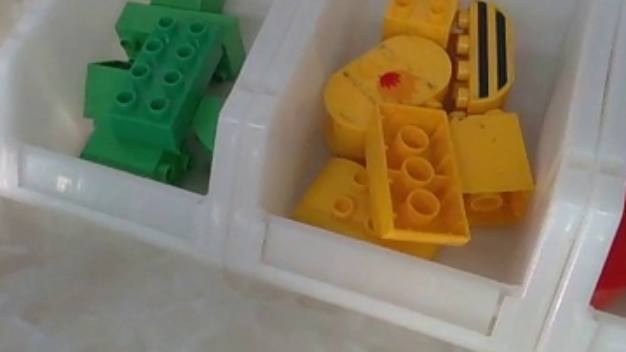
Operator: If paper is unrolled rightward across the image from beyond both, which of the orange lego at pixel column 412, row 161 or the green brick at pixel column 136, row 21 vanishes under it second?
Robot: the orange lego
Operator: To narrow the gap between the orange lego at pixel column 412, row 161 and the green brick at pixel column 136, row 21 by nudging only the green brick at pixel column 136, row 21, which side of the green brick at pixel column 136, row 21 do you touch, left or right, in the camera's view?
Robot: left
